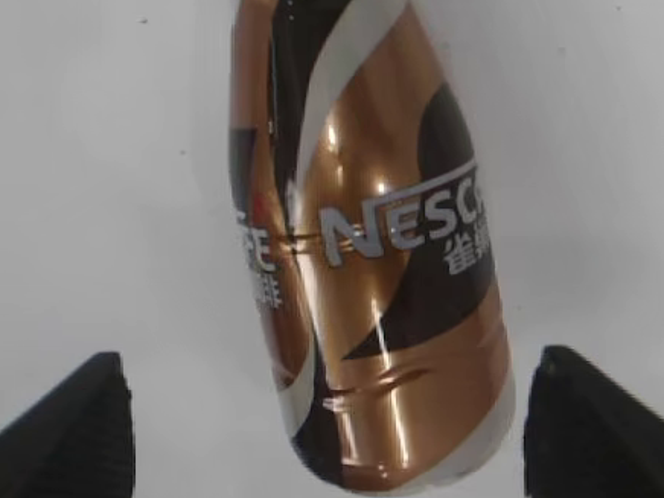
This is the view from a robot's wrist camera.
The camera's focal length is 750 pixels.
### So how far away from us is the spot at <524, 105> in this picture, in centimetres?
19.7 centimetres

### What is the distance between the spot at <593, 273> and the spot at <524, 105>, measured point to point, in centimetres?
5.2 centimetres

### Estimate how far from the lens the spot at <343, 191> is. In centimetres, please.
14.9 centimetres

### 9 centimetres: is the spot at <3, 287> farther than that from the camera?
yes

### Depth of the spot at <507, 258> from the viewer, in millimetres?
211 millimetres

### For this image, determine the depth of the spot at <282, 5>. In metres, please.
0.148 metres

